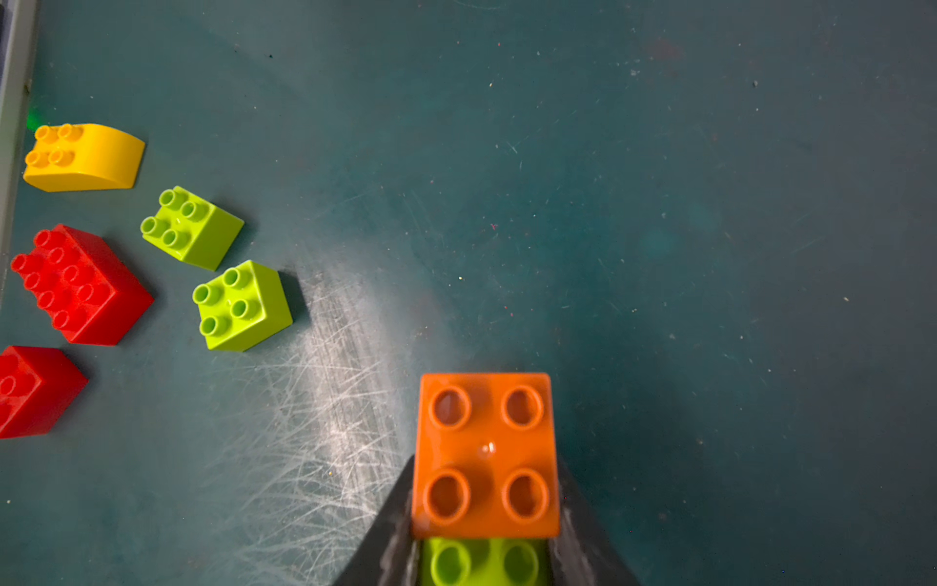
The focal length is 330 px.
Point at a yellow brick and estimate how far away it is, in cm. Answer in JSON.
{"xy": [83, 157], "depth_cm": 20.3}
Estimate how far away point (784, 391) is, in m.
0.143
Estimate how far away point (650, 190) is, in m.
0.174
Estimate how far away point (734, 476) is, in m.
0.138
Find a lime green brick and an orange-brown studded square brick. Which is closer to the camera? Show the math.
Lime green brick: pixel (193, 230), depth ≈ 17.9 cm
Orange-brown studded square brick: pixel (486, 483), depth ≈ 6.7 cm
Comparison: 6.7 < 17.9
Answer: orange-brown studded square brick
